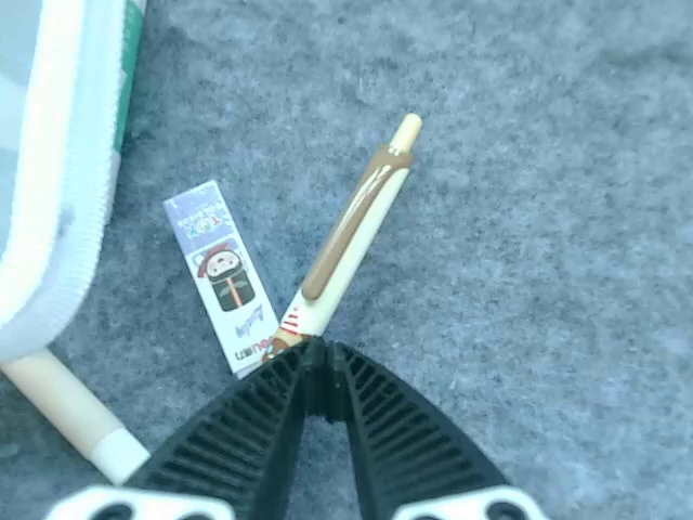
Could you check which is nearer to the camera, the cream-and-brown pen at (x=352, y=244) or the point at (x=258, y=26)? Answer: The cream-and-brown pen at (x=352, y=244).
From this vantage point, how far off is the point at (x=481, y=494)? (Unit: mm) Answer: 76 mm.
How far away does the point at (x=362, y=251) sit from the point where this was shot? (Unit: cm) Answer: 12.0 cm.
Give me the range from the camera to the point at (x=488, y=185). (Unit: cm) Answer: 13.9 cm.
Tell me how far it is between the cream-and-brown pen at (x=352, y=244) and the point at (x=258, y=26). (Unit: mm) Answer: 85 mm.
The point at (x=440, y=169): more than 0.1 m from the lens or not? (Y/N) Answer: Y.
